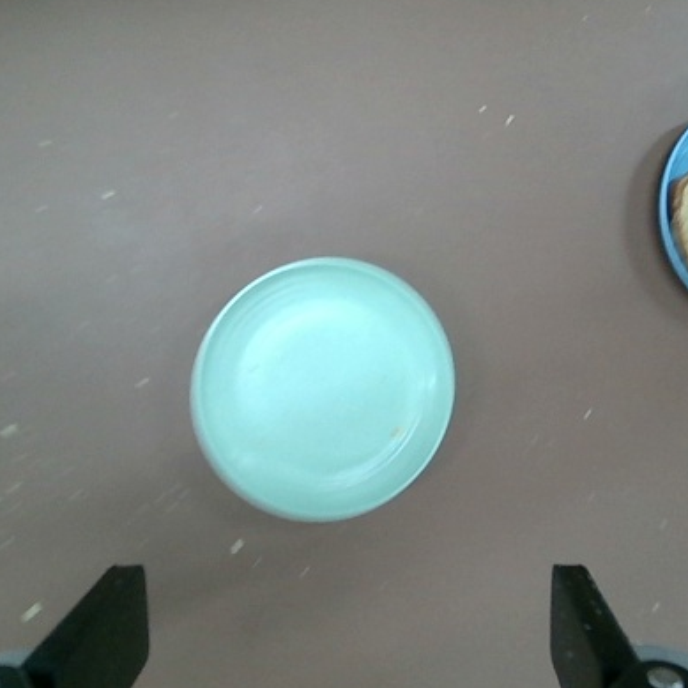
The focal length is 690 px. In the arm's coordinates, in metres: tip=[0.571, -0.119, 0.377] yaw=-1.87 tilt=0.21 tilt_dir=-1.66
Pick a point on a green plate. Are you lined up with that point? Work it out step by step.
Green plate: pixel (324, 375)
Spot straight below the gripper: (281, 382)
Gap right in the picture ≈ 0.034 m
Gap up in the picture ≈ 0.003 m
Picture right, in the arm's axes = (cos(yaw), sin(yaw)) = (cos(-1.87), sin(-1.87)) = (-0.295, -0.956)
Picture up, in the arm's axes = (-sin(yaw), cos(yaw)) = (0.956, -0.295)
Move = gap right × picture right + gap up × picture up = 0.034 × (-0.295, -0.956) + 0.003 × (0.956, -0.295) = (-0.007, -0.033) m
Target = tip + move = (0.571, -0.119) + (-0.007, -0.033) = (0.564, -0.152) m
Length of the move = √((-0.007)² + (-0.033)²) = 0.034 m
Lined up (within 0.02 m)? 0.034 ≥ 0.02, so no
